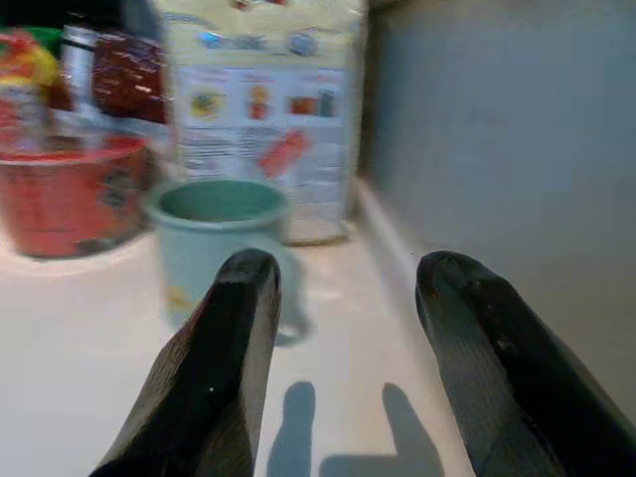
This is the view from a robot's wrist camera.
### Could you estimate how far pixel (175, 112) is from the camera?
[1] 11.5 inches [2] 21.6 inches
1

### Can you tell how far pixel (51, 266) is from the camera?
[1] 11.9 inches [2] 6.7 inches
1

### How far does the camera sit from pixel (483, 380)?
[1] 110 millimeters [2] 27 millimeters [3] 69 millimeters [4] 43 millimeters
3

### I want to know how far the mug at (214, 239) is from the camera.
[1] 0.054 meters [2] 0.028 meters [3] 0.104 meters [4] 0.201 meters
4

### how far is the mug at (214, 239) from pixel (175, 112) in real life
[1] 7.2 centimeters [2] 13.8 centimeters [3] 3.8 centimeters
2

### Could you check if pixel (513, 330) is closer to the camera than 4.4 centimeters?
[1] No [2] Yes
1

